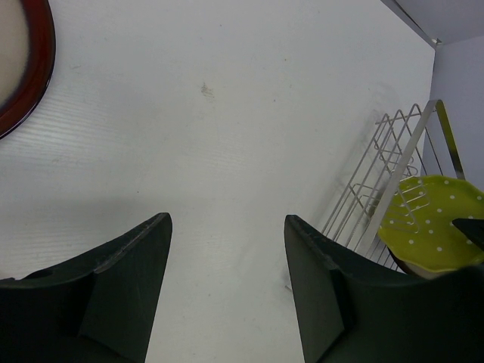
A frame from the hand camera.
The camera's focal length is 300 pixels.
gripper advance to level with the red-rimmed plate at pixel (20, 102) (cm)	10.7
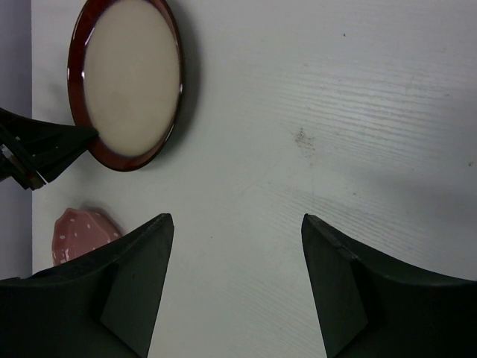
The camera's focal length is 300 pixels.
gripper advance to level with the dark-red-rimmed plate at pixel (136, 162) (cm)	14.4
